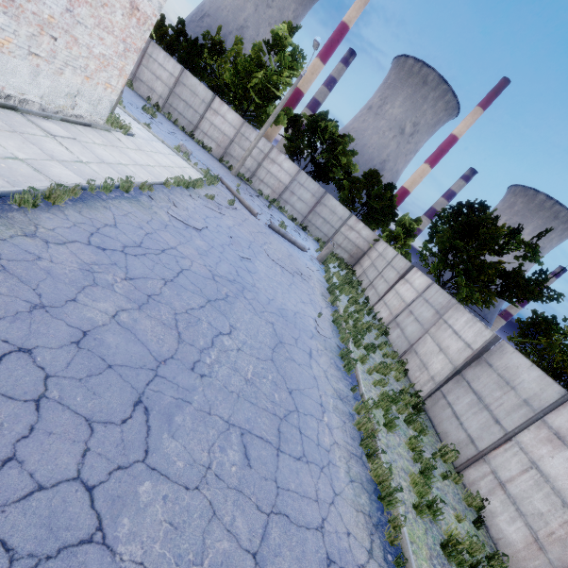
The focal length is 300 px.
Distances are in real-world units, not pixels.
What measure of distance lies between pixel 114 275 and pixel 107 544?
162 inches

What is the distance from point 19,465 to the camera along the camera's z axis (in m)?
2.75

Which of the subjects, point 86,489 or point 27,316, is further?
point 27,316

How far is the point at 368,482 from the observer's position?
19.3 feet

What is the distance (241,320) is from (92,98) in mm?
9458

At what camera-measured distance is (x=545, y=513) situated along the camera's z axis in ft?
22.3

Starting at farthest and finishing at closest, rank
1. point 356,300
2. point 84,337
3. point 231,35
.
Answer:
point 231,35 > point 356,300 > point 84,337

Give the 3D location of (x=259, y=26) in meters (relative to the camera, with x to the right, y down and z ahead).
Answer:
(-6.12, -65.81, 77.32)

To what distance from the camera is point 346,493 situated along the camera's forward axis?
207 inches

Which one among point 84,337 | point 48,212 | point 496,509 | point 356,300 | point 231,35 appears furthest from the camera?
point 231,35

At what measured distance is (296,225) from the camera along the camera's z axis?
2599 cm

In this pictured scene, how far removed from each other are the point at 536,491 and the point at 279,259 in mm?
10909

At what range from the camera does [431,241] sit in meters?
21.4

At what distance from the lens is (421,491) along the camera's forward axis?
21.6 feet

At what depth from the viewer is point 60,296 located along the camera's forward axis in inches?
175

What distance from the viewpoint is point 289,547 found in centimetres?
383

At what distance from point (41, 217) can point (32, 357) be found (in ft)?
10.5

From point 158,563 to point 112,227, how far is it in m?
6.13

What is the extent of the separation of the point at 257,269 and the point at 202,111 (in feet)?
63.7

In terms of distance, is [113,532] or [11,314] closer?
[113,532]

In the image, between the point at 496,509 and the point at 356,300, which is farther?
the point at 356,300

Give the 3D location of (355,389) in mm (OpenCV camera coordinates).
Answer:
(1990, 2935, 8418)

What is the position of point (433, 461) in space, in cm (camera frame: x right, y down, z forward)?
(420, 500, 849)
